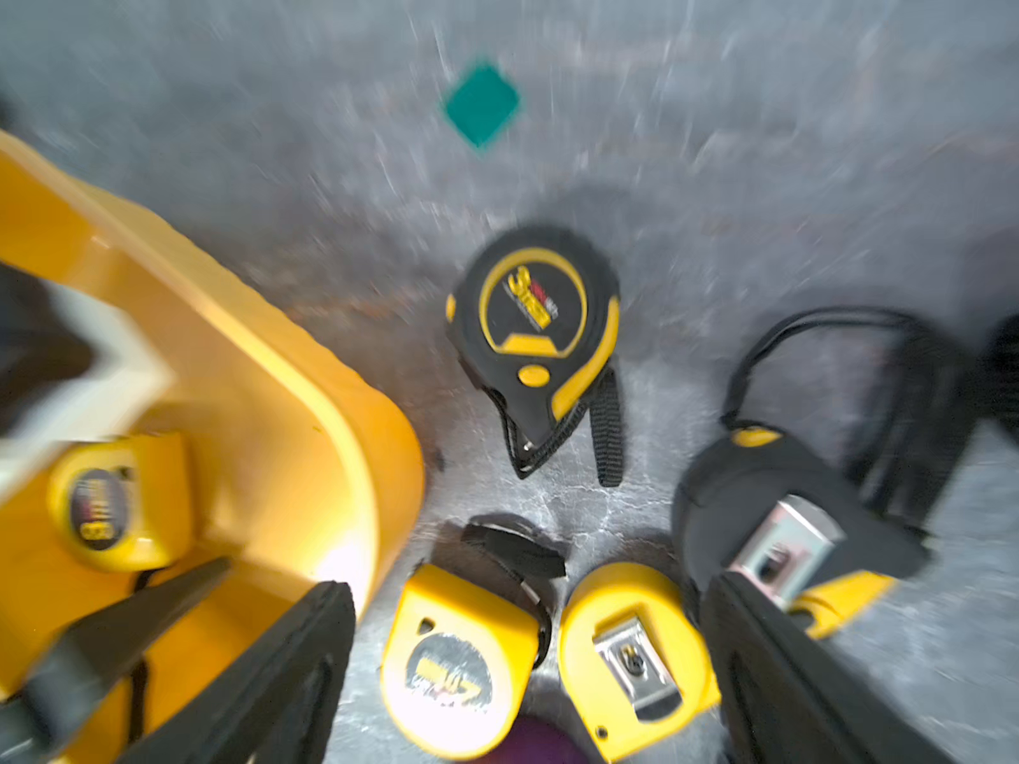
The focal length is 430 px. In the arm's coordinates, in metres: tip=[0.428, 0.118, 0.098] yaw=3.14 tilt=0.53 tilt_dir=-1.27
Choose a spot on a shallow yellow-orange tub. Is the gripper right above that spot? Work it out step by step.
Shallow yellow-orange tub: pixel (305, 459)
Going straight down, the gripper lands at: (566, 505)
Error right in the image ≈ -0.127 m
Error up in the image ≈ 0.014 m
Image right, in the arm's axes = (cos(yaw), sin(yaw)) = (cos(3.14), sin(3.14)) = (-1.000, 0.002)
Image up, in the arm's axes = (-sin(yaw), cos(yaw)) = (-0.002, -1.000)
Move = error right · image right + error up · image up = -0.127 · (-1.000, 0.002) + 0.014 · (-0.002, -1.000) = (0.127, -0.014) m
Target = tip + move = (0.428, 0.118) + (0.127, -0.014) = (0.555, 0.104) m
Distance to move = √(0.127² + (-0.014)²) = 0.128 m
Lined up (within 0.02 m)? 0.128 ≥ 0.02, so no
